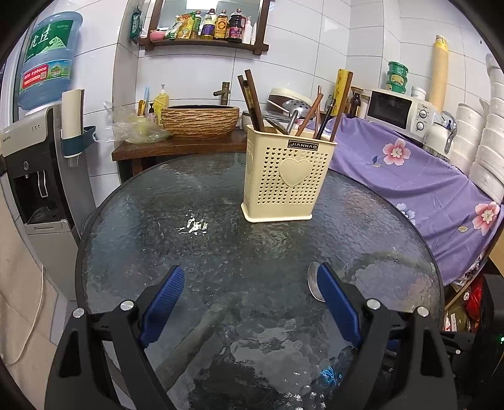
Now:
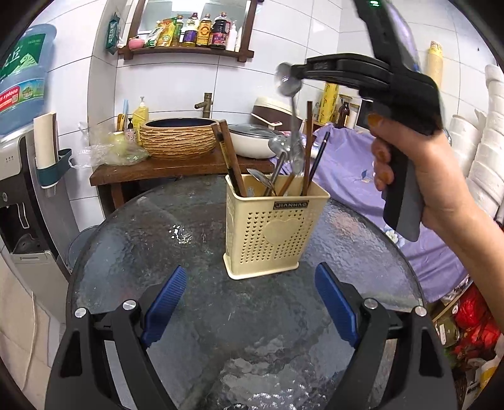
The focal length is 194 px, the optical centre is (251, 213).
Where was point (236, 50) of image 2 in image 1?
[252, 44]
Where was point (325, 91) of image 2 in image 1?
[337, 83]
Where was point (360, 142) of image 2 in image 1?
[371, 131]
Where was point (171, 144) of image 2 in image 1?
[192, 124]
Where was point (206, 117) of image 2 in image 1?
[224, 104]
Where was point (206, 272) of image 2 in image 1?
[224, 216]
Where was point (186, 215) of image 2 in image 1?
[206, 177]
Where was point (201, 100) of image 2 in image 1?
[219, 88]
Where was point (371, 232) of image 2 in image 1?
[381, 204]
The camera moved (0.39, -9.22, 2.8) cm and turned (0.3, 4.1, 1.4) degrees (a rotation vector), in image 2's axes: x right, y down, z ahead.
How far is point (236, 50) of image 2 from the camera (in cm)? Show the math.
In image 1: (252, 44)
Lens distortion: too large to triangulate
Depth: about 80.1 cm
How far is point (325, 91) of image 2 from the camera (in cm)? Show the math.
In image 1: (337, 83)
Lens distortion: too large to triangulate
Depth: about 105.9 cm
